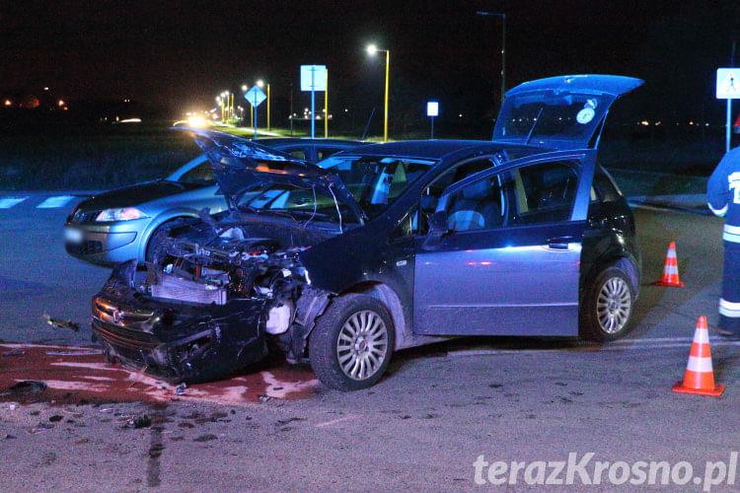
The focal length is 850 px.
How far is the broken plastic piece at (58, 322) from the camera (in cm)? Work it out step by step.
Edge pixels: (42, 318), (79, 329)
True size ≈ 31.7 cm
Apparent size = √((79 - 42)² + (329 - 318)²) = 39 px
Depth = focal length × true size / apparent size = 850 × 31.7 / 39 = 690.9 cm
